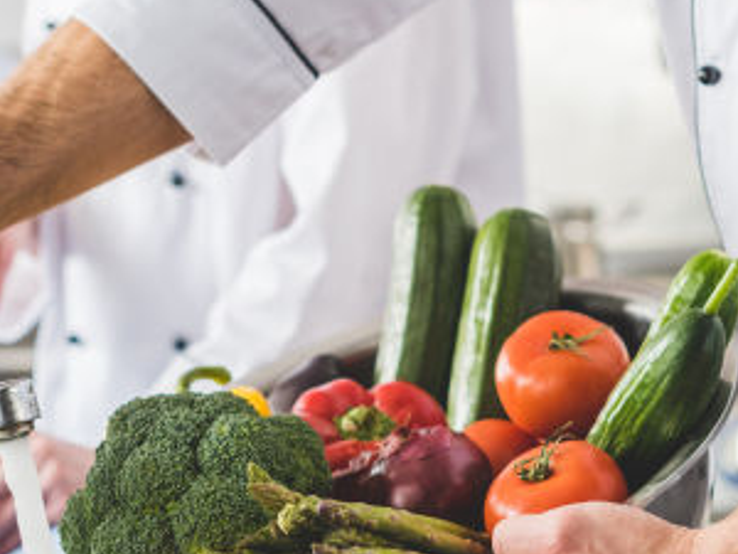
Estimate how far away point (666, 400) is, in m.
0.967
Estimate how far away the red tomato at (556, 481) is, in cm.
91.8
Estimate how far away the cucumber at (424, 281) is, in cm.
121.2
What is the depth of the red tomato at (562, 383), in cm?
104.3
